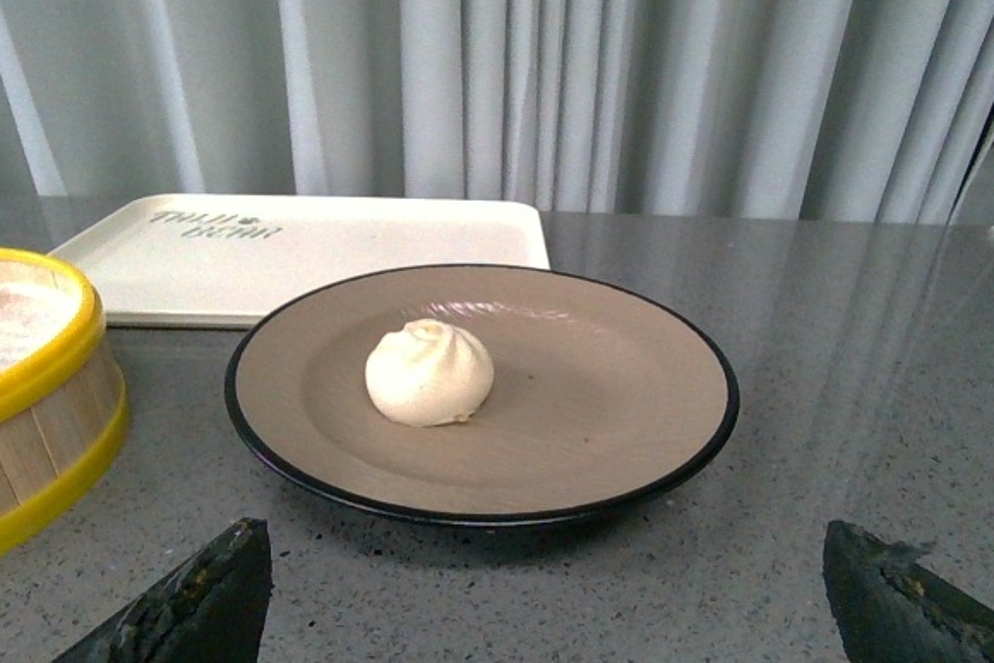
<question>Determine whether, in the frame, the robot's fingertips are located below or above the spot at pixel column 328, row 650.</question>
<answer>In the frame, the robot's fingertips are above the spot at pixel column 328, row 650.</answer>
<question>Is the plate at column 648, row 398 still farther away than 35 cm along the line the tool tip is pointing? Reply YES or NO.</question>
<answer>NO.</answer>
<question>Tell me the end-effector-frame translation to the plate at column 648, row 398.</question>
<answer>The gripper should go 7 cm to the right, 9 cm down and 19 cm forward.</answer>
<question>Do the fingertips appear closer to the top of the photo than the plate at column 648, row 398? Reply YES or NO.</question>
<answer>NO.</answer>
